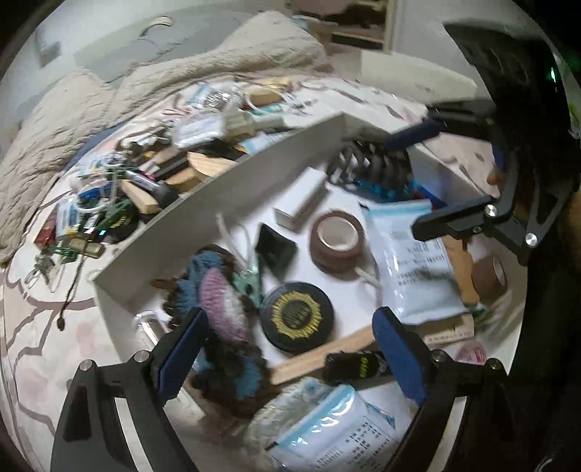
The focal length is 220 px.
The real-world distance between point x=409, y=390 and point x=318, y=134 is approximately two hundred forty millimetres.
Point x=271, y=332 appears at a camera distance of one hundred thirty-two millimetres.
The Euclidean distance from point x=271, y=332 to point x=383, y=337 measures sixty-eight millimetres.
The distance between the camera and point x=318, y=134 comes out to two hundred twenty-one millimetres.
